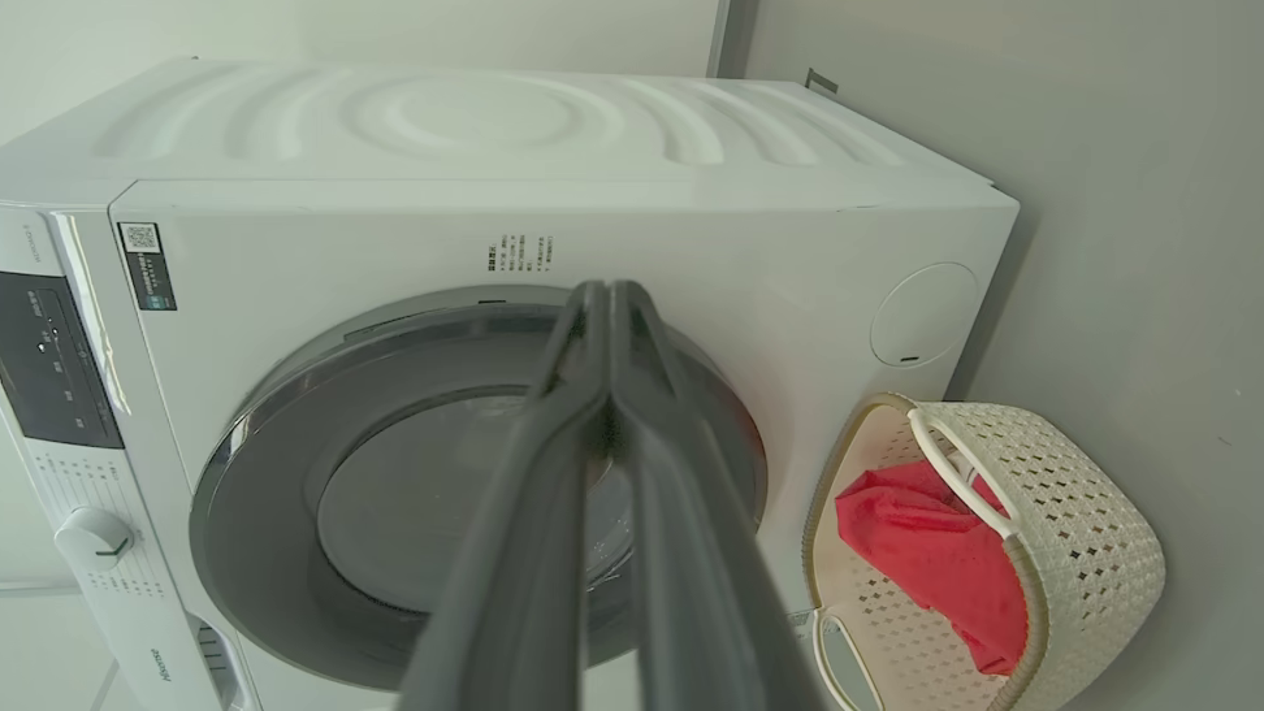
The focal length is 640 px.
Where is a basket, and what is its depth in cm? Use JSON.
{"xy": [1081, 543], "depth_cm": 38.3}
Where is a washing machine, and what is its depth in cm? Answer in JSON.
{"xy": [265, 258], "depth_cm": 41.6}
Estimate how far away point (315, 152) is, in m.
0.47
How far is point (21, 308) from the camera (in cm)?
39.8
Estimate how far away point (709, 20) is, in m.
0.94
